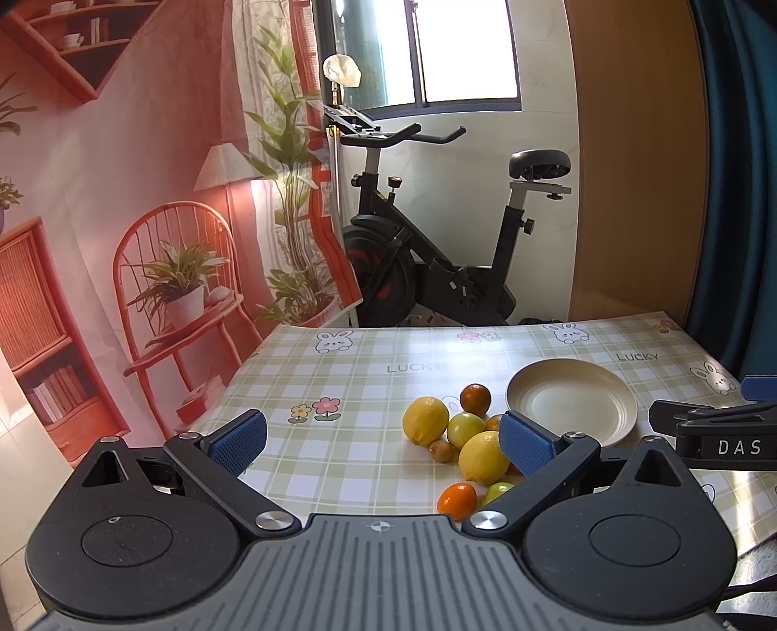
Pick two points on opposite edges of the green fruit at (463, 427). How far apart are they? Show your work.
Physical span ≈ 4.4 cm
Edge pixels: (448, 440), (477, 416)
Span in the image = √((477 − 448)² + (440 − 416)²) = 38 px
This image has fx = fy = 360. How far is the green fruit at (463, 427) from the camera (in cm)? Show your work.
Depth = focal length × physical span ÷ span in the image = 360 × 4.4 ÷ 38 = 41.7 cm
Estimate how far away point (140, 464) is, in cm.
8.2
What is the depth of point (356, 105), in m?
1.600
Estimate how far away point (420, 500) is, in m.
0.366
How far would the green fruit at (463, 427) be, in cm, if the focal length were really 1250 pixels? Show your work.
Depth = focal length × physical span ÷ span in the image = 1250 × 4.4 ÷ 38 = 144.7 cm
